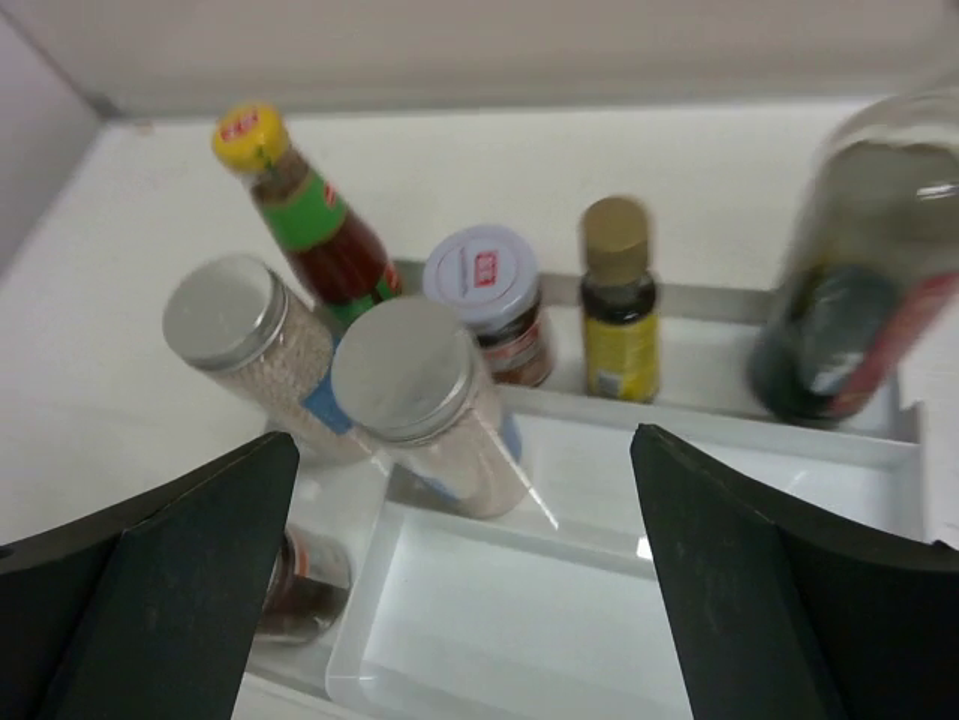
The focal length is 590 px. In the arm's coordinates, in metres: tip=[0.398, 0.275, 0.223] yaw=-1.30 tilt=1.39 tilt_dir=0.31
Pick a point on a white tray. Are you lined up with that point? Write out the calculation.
White tray: pixel (528, 614)
Going straight down, the gripper lands at: (560, 575)
Offset right in the image ≈ -0.019 m
Offset up in the image ≈ -0.020 m
Image right, in the arm's axes = (cos(yaw), sin(yaw)) = (cos(-1.30), sin(-1.30)) = (0.267, -0.964)
Image up, in the arm's axes = (-sin(yaw), cos(yaw)) = (0.964, 0.267)
Move = offset right · image right + offset up · image up = -0.019 · (0.267, -0.964) + (-0.020) · (0.964, 0.267) = (-0.024, 0.013) m
New position = tip + move = (0.398, 0.275) + (-0.024, 0.013) = (0.374, 0.288) m
Length of the move = √((-0.024)² + 0.013²) = 0.027 m
Lined up (within 0.02 m)? 0.027 ≥ 0.02, so no
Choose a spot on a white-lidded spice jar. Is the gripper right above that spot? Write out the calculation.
White-lidded spice jar: pixel (237, 326)
Going straight down, the gripper lands at: (560, 575)
Offset right in the image ≈ -0.111 m
Offset up in the image ≈ 0.081 m
Image right, in the arm's axes = (cos(yaw), sin(yaw)) = (cos(-1.30), sin(-1.30)) = (0.267, -0.964)
Image up, in the arm's axes = (-sin(yaw), cos(yaw)) = (0.964, 0.267)
Move = offset right · image right + offset up · image up = -0.111 · (0.267, -0.964) + 0.081 · (0.964, 0.267) = (0.048, 0.129) m
New position = tip + move = (0.398, 0.275) + (0.048, 0.129) = (0.446, 0.404) m
Length of the move = √(0.048² + 0.129²) = 0.138 m
Lined up (within 0.02 m)? 0.138 ≥ 0.02, so no
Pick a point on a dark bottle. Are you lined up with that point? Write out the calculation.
Dark bottle: pixel (337, 258)
Going straight down, the gripper lands at: (560, 575)
Offset right in the image ≈ -0.090 m
Offset up in the image ≈ 0.141 m
Image right, in the arm's axes = (cos(yaw), sin(yaw)) = (cos(-1.30), sin(-1.30)) = (0.267, -0.964)
Image up, in the arm's axes = (-sin(yaw), cos(yaw)) = (0.964, 0.267)
Move = offset right · image right + offset up · image up = -0.090 · (0.267, -0.964) + 0.141 · (0.964, 0.267) = (0.112, 0.124) m
New position = tip + move = (0.398, 0.275) + (0.112, 0.124) = (0.510, 0.399) m
Length of the move = √(0.112² + 0.124²) = 0.167 m
Lined up (within 0.02 m)? 0.167 ≥ 0.02, so no
